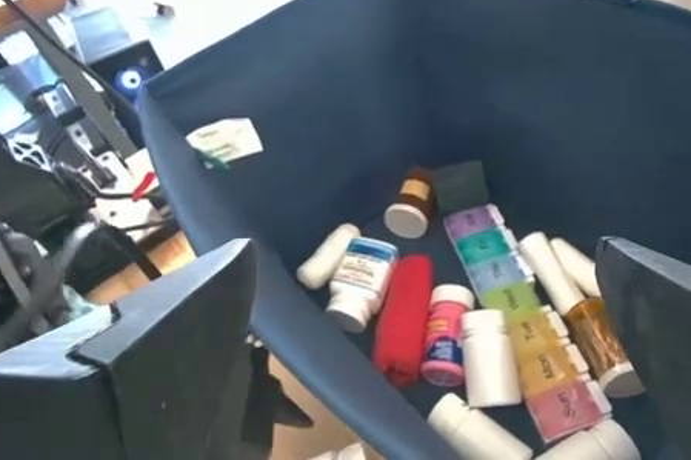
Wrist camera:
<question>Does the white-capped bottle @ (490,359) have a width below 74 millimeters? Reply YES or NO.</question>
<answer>YES</answer>
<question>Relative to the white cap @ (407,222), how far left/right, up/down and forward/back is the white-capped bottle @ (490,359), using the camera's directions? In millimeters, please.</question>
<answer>right by 59 millimeters, then down by 93 millimeters, then back by 134 millimeters</answer>
